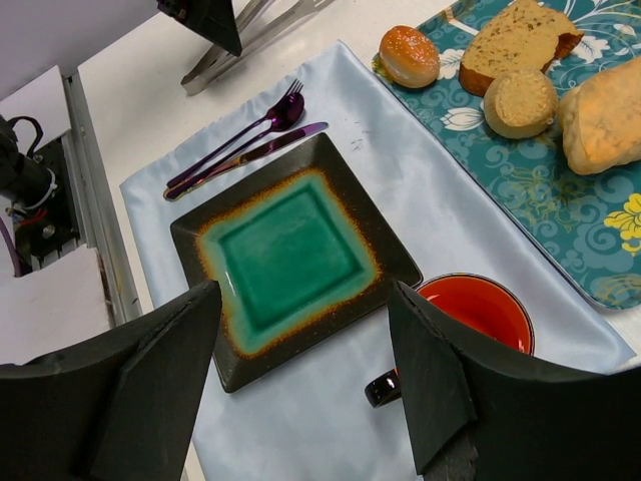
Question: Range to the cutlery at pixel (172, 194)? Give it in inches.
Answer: Close to 19.6 in.

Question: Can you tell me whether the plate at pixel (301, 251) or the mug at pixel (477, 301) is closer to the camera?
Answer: Should be the mug.

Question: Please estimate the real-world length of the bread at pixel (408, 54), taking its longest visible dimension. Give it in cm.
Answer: 7.4 cm, roughly.

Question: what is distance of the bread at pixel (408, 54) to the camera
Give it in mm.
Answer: The bread at pixel (408, 54) sits about 422 mm away.

